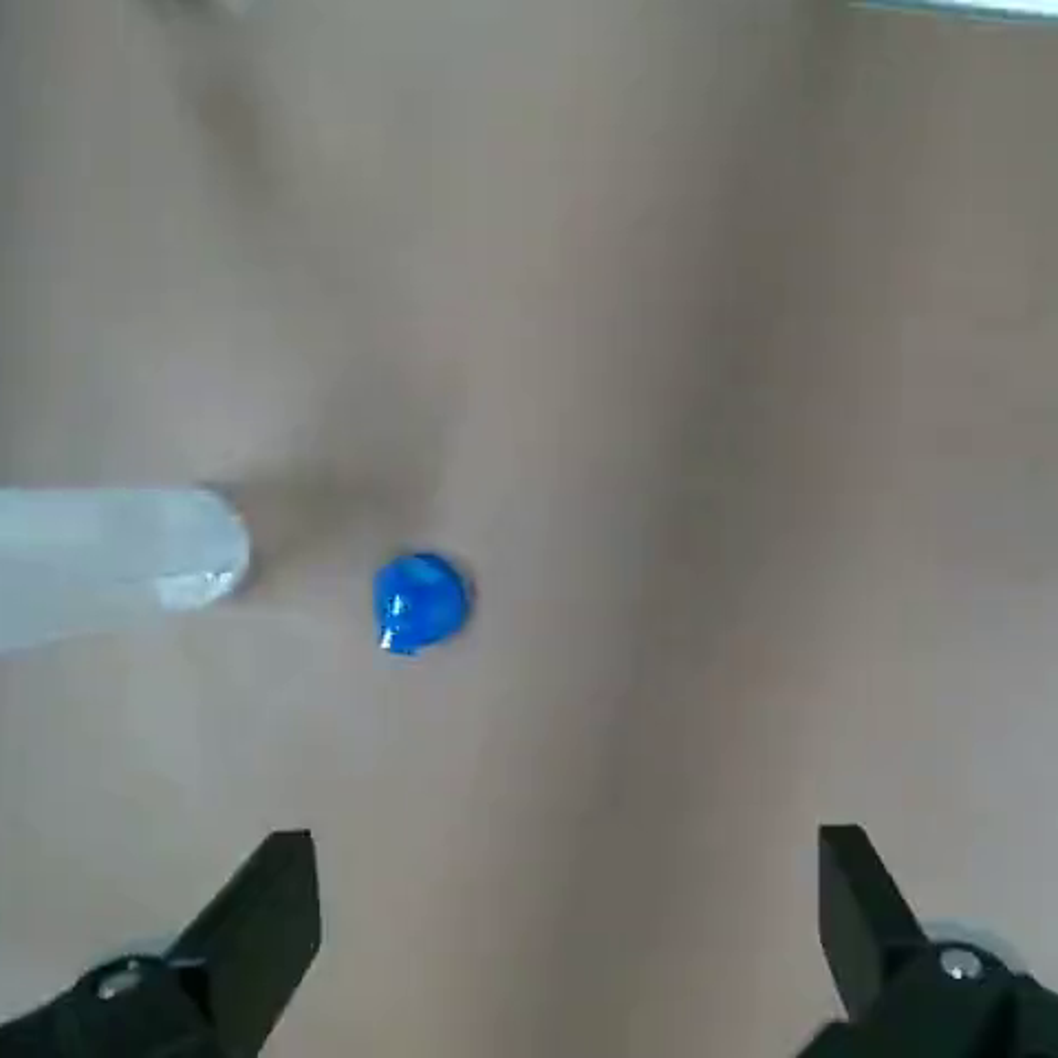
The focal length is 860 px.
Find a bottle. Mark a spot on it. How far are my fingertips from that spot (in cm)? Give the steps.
Where the fingertips would meet: at (575, 832), depth ≈ 15.6 cm
Bottle: at (18, 567), depth ≈ 43.9 cm
Ahead = object depth - fingertip depth = 43.9 - 15.6 = 28.3 cm
Right of the fingertips ≈ -30.4 cm
Down from the fingertips ≈ -3.7 cm
Distance = sqrt(ahead^2 + right^2 + down^2) = sqrt(28.3^2 + (-30.4)^2 + (-3.7)^2) = 41.7 cm
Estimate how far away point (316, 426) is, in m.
0.60
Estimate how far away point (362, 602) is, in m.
0.60
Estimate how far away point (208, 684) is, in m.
0.63
